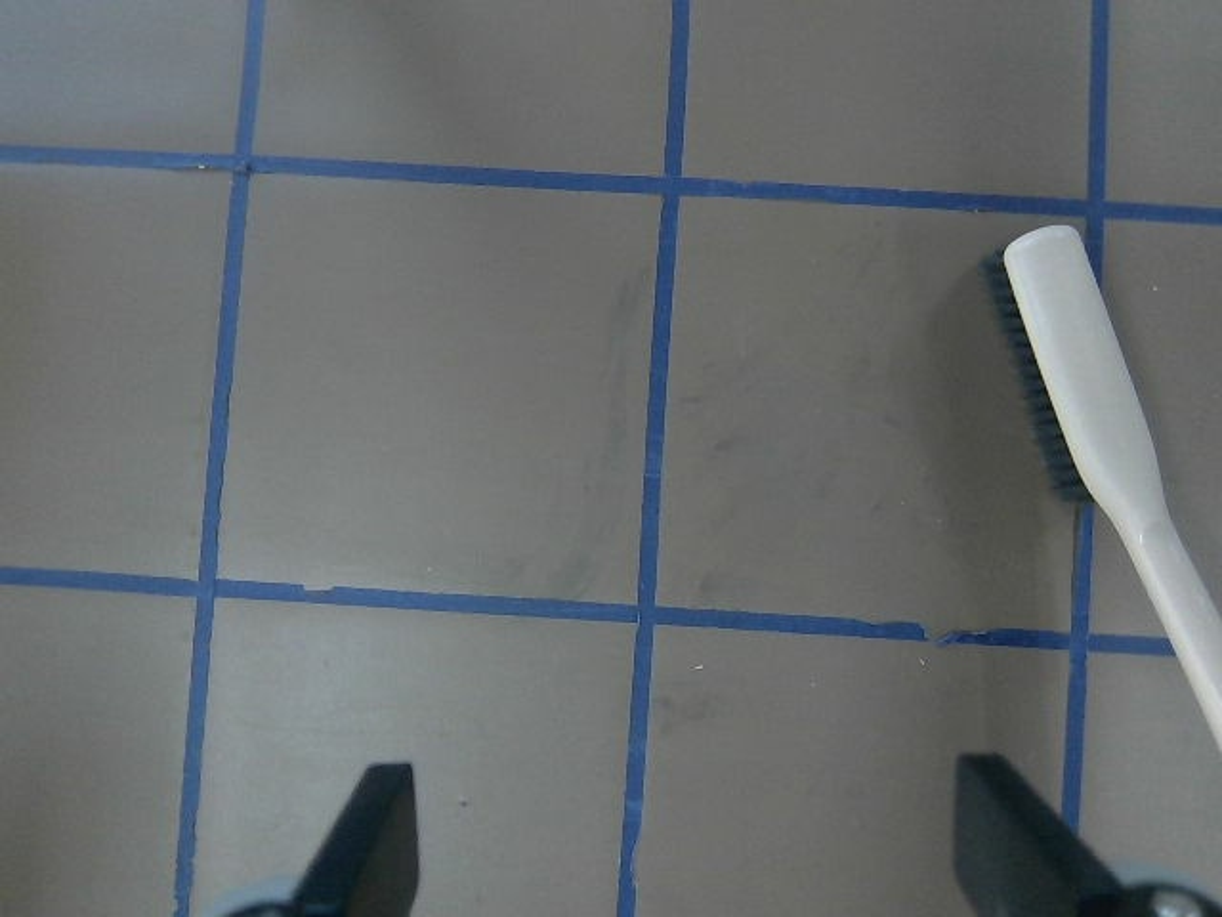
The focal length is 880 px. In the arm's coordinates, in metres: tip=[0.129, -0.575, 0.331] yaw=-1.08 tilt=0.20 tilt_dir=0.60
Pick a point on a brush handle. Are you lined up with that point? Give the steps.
Brush handle: pixel (1169, 574)
Where the gripper would land: (653, 623)
Error right in the image ≈ 0.248 m
Error up in the image ≈ 0.025 m
Image right, in the arm's axes = (cos(yaw), sin(yaw)) = (cos(-1.08), sin(-1.08)) = (0.471, -0.882)
Image up, in the arm's axes = (-sin(yaw), cos(yaw)) = (0.882, 0.471)
Move = error right × image right + error up × image up = 0.248 × (0.471, -0.882) + 0.025 × (0.882, 0.471) = (0.139, -0.207) m
New position = tip + move = (0.129, -0.575) + (0.139, -0.207) = (0.268, -0.782) m
Distance to move = √(0.139² + (-0.207)²) = 0.249 m
Lined up (within 0.02 m)? 0.249 ≥ 0.02, so no
